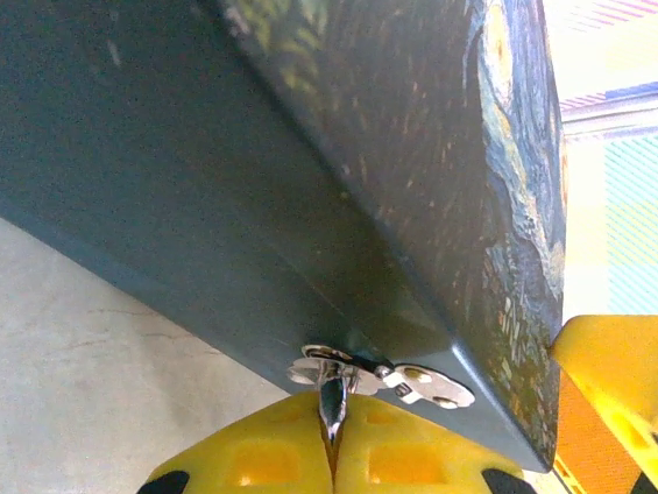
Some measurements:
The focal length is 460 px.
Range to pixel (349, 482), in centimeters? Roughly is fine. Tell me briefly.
The depth of pixel (349, 482) is 6 cm.

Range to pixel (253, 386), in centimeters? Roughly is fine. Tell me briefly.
The depth of pixel (253, 386) is 14 cm.

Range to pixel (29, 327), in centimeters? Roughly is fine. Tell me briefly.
The depth of pixel (29, 327) is 9 cm.

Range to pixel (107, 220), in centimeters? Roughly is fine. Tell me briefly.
The depth of pixel (107, 220) is 7 cm.

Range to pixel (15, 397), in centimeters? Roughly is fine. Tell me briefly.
The depth of pixel (15, 397) is 8 cm.

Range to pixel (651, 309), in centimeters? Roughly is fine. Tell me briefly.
The depth of pixel (651, 309) is 56 cm.

